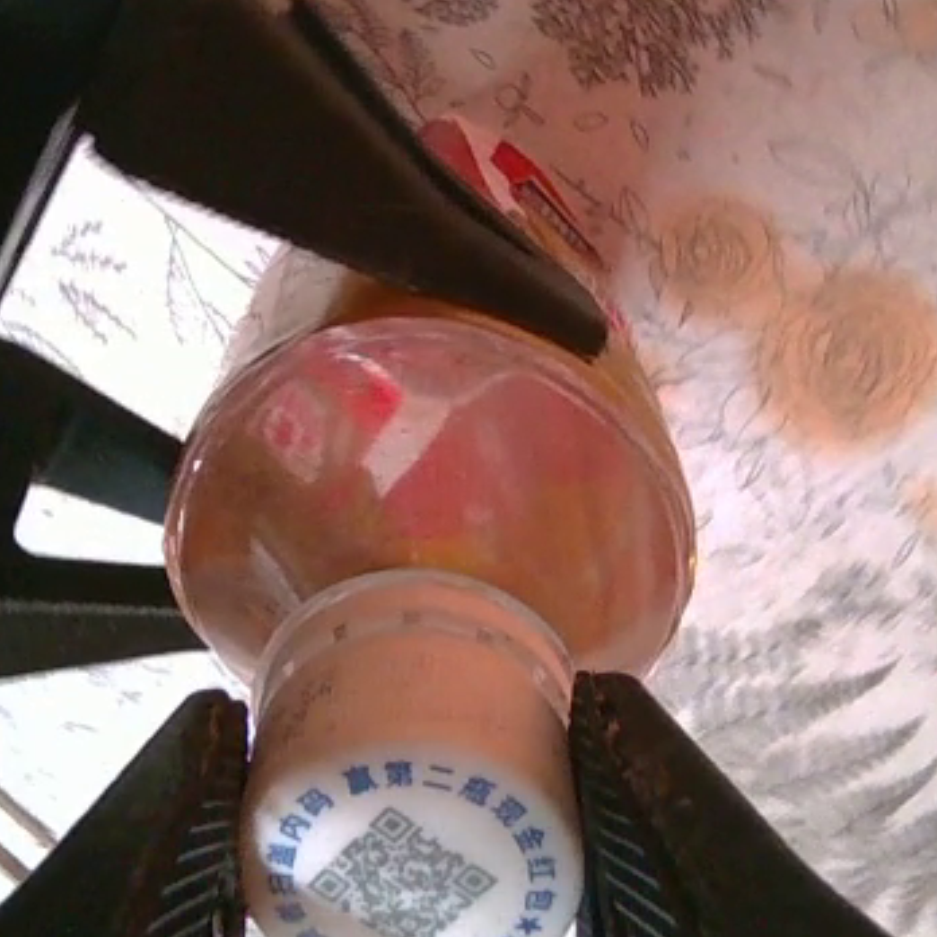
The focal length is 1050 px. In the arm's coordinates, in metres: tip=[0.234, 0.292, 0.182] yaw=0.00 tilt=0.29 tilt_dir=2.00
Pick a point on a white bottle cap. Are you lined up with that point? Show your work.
White bottle cap: pixel (413, 857)
Going straight down, the gripper lands at: (482, 367)
Offset right in the picture ≈ 0.004 m
Offset up in the picture ≈ 0.004 m
Picture right, in the arm's axes = (cos(yaw), sin(yaw)) = (cos(0.00), sin(0.00)) = (1.000, 0.000)
Picture up, in the arm's axes = (-sin(yaw), cos(yaw)) = (0.000, 1.000)
Move = offset right × picture right + offset up × picture up = 0.004 × (1.000, 0.000) + 0.004 × (0.000, 1.000) = (0.004, 0.004) m
Target = tip + move = (0.234, 0.292) + (0.004, 0.004) = (0.238, 0.296) m
Distance to move = √(0.004² + 0.004²) = 0.006 m
Lined up (within 0.02 m)? 0.006 < 0.02, so yes
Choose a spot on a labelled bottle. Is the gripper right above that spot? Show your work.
Labelled bottle: pixel (429, 515)
Going straight down, the gripper lands at: (482, 367)
Offset right in the picture ≈ 0.000 m
Offset up in the picture ≈ 0.012 m (as if seen from straight overhead; perspective puts the point's pixel below the landing spot)
Picture right, in the arm's axes = (cos(yaw), sin(yaw)) = (cos(0.00), sin(0.00)) = (1.000, 0.000)
Picture up, in the arm's axes = (-sin(yaw), cos(yaw)) = (0.000, 1.000)
Move = offset right × picture right + offset up × picture up = 0.000 × (1.000, 0.000) + 0.012 × (0.000, 1.000) = (0.000, 0.012) m
Target = tip + move = (0.234, 0.292) + (0.000, 0.012) = (0.234, 0.304) m
Distance to move = √(0.000² + 0.012²) = 0.012 m
Lined up (within 0.02 m)? 0.012 < 0.02, so yes
